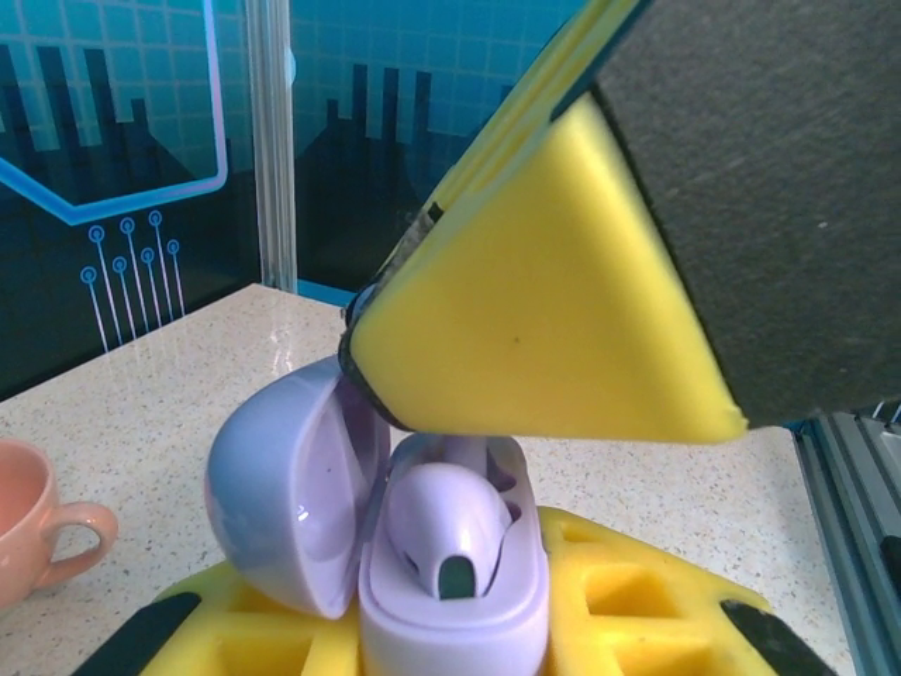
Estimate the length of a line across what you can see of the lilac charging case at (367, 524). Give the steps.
True size ≈ 3.7 cm
Opposite edges: (210, 454), (548, 605)
Size in pixels = √((548 - 210)² + (605 - 454)²) = 370 px
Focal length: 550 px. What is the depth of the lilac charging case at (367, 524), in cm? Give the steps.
Depth = focal length × true size / size in pixels = 550 × 3.7 / 370 = 5.5 cm
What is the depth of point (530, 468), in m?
0.487
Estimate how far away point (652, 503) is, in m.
0.461
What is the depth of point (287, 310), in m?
0.723
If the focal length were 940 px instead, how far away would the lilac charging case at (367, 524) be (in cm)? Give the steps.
Depth = focal length × true size / size in pixels = 940 × 3.7 / 370 = 9.4 cm
